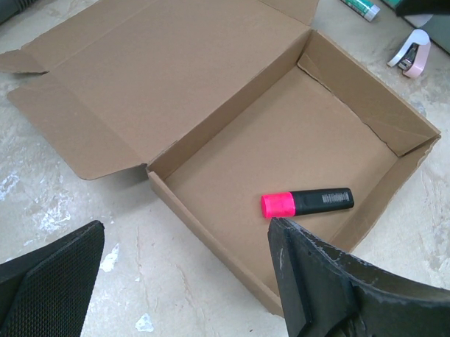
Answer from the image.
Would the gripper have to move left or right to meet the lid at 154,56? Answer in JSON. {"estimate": "left"}
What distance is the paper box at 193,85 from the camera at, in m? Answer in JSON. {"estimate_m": 0.336}
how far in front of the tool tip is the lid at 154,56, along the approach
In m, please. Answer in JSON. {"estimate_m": 0.257}
